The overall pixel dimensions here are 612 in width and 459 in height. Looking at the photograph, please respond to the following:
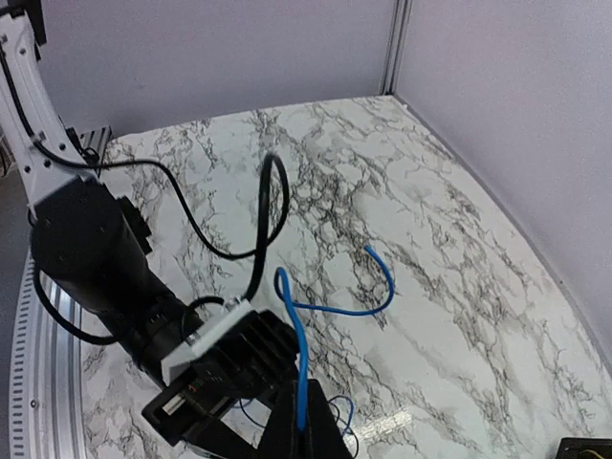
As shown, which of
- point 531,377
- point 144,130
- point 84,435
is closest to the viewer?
point 84,435

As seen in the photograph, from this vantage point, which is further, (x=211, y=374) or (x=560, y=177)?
(x=560, y=177)

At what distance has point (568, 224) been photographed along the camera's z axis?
412 millimetres

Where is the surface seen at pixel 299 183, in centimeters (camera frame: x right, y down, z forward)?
(0.3, -7.3, 55.2)

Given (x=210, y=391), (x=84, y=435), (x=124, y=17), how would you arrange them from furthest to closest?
(x=124, y=17)
(x=84, y=435)
(x=210, y=391)

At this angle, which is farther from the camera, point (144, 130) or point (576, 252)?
point (144, 130)

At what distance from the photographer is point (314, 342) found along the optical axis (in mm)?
370

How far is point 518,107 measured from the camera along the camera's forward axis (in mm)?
461

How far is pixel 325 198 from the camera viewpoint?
529 millimetres

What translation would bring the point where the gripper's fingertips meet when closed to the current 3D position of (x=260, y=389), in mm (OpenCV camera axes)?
(-15, 9, 19)

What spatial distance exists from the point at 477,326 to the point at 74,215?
45.1cm

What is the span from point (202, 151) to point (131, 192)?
159mm

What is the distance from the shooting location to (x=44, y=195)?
0.655ft

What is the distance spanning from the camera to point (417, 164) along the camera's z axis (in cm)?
59.8

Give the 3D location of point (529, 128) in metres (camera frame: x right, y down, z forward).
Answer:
(0.396, -0.168, 0.451)

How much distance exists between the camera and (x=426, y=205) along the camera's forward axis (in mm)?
527

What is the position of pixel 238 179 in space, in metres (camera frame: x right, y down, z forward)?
(-0.101, -0.081, 0.555)

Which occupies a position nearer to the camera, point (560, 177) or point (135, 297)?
point (135, 297)

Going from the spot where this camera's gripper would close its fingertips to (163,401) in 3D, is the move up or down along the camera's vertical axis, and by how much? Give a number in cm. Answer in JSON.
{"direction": "down", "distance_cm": 4.5}

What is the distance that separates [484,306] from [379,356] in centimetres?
17.5

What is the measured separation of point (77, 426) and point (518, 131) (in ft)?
2.588

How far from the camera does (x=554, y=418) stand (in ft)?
0.940

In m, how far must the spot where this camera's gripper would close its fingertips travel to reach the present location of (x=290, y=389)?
0.012

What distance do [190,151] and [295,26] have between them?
14.71 inches

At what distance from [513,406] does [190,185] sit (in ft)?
1.924

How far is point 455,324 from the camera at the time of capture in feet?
1.265

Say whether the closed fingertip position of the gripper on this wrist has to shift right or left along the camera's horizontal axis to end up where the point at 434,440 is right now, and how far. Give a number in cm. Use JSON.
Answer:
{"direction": "right", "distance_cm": 15.0}
